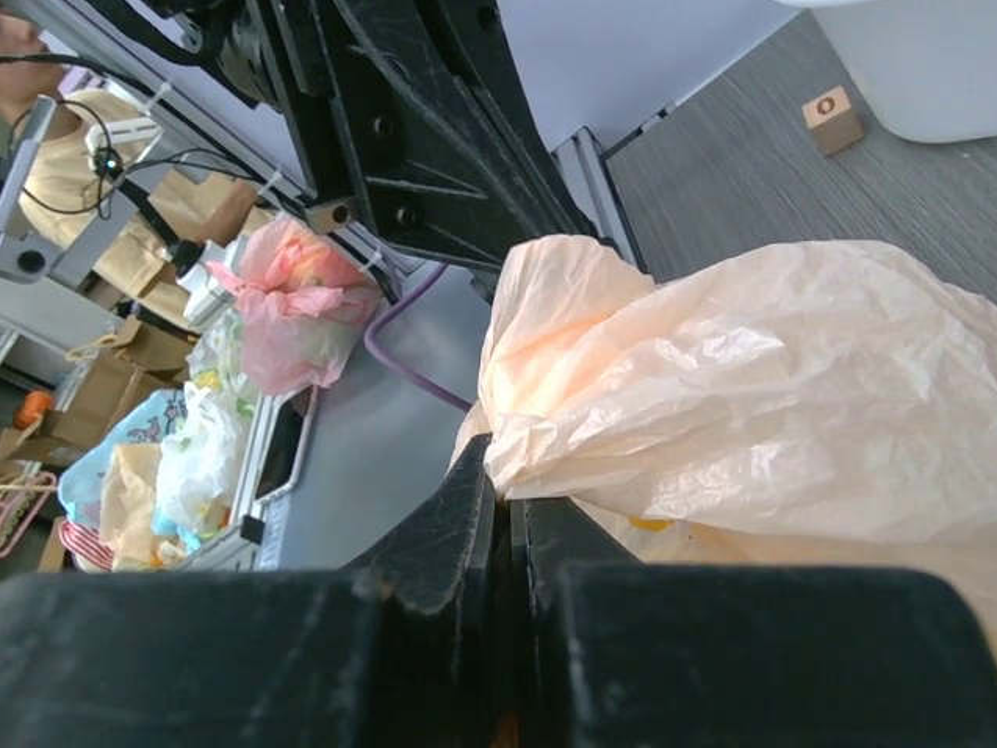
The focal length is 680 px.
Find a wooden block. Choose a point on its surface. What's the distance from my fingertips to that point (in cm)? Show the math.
Where the fingertips would meet: at (503, 451), depth ≈ 14.9 cm
Wooden block: at (833, 119), depth ≈ 47.3 cm
Forward = object depth − fingertip depth = 47.3 − 14.9 = 32.4 cm
Right of the fingertips ≈ 22.6 cm
Down from the fingertips ≈ -19.6 cm
Straight-line distance = √(forward² + right² + down²) = √(32.4² + 22.6² + (-19.6)²) = 44.1 cm
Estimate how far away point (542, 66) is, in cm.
70.7
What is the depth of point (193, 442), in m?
1.058
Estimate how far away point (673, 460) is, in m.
0.106
